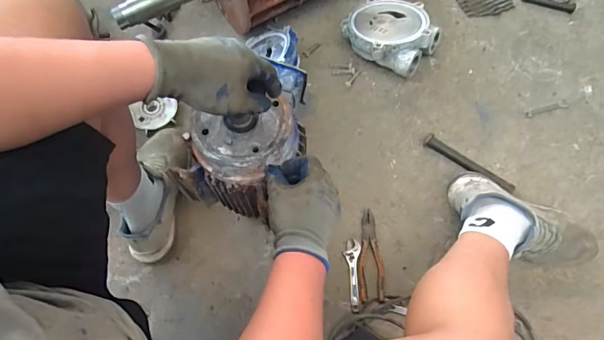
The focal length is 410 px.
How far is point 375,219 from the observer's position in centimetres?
90.5

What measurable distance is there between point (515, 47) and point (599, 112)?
0.853 ft

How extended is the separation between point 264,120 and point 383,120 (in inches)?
19.58

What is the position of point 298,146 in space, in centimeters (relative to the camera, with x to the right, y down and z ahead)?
(-0.5, -3.7, 63.4)

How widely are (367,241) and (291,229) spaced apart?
16.33 inches

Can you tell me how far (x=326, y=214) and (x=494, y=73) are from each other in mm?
780

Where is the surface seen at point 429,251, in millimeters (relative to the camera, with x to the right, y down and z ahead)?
(274, 176, 879)

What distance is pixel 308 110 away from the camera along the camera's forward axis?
1035 mm

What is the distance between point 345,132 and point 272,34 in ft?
0.95

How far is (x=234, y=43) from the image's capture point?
1.491ft

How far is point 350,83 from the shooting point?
1.04 meters

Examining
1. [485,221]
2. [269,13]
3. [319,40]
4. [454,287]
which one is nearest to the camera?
[454,287]

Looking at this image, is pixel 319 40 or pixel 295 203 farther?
pixel 319 40

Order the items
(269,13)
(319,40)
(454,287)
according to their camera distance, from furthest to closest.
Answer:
(319,40) > (269,13) > (454,287)

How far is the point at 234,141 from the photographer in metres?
0.57

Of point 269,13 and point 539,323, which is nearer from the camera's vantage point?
point 539,323

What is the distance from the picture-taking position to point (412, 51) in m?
0.95

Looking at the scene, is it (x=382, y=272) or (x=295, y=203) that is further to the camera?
(x=382, y=272)

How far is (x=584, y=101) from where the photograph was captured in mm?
1023

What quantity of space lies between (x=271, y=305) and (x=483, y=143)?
29.36 inches

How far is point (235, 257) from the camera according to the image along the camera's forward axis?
2.841 feet

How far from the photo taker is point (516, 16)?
1.13 m

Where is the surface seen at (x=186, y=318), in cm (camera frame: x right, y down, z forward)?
(-23.7, 30.4, 83.6)
